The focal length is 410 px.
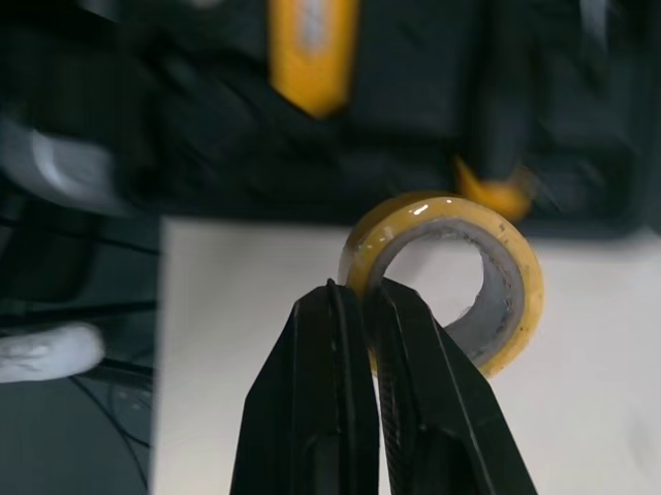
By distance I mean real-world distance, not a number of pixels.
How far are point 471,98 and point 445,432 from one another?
0.12 m

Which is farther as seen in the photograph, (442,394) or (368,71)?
(368,71)

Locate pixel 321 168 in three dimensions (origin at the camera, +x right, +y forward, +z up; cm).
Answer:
(-0.3, 15.5, 3.1)

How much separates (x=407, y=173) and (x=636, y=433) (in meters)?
0.13

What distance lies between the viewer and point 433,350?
6.8cm

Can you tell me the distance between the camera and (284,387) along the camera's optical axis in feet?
0.21

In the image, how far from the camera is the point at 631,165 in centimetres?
13.2

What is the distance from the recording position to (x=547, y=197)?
139mm

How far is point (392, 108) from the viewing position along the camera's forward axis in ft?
0.48

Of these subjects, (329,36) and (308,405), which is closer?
(308,405)

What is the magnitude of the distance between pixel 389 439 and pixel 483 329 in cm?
4.3

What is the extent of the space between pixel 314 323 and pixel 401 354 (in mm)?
16

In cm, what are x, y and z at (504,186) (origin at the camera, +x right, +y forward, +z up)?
(6.1, 14.0, 2.2)

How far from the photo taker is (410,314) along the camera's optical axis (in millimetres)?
76

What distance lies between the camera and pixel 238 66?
154 millimetres

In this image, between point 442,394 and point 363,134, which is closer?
point 442,394

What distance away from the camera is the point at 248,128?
0.16m

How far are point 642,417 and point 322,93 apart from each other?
170 mm

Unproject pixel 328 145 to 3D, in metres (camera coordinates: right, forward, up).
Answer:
(0.000, 0.153, 0.040)

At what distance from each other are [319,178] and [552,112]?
0.08 m

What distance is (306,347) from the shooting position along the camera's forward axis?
0.222 feet
